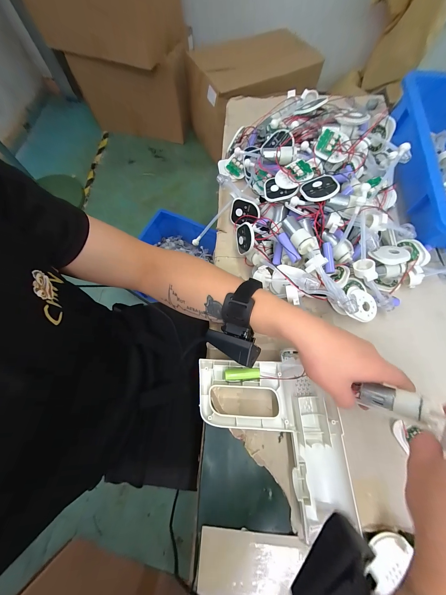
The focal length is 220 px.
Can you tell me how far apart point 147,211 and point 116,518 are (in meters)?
1.739

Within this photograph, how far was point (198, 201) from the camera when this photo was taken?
1.520 meters

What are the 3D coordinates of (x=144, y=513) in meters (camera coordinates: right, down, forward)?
(-0.322, 0.879, 0.883)

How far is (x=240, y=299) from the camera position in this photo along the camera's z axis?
0.831ft

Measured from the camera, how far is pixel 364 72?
1.691m

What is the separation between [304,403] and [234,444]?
11.5cm

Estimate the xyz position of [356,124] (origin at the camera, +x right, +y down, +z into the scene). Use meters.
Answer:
(0.232, -0.301, 0.376)

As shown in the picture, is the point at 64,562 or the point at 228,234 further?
the point at 64,562

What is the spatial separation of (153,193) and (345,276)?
5.214 feet

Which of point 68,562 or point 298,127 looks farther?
point 68,562

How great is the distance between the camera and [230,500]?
28.0 cm

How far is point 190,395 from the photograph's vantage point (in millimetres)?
443

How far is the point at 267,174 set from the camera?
1.379 ft

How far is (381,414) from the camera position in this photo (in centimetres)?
30.7

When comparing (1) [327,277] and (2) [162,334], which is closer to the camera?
(1) [327,277]

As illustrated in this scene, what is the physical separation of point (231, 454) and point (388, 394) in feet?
0.683

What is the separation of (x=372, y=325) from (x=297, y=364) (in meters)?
0.142

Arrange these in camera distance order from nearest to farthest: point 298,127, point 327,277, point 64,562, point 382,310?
point 327,277
point 382,310
point 298,127
point 64,562

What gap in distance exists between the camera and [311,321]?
0.225 m

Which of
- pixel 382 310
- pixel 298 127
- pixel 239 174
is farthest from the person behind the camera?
pixel 239 174

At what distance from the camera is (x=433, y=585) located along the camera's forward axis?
0.123 meters

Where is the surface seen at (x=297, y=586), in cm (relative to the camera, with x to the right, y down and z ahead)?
(5.9, 22.9, 17.1)

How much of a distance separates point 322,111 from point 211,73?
1.472 meters
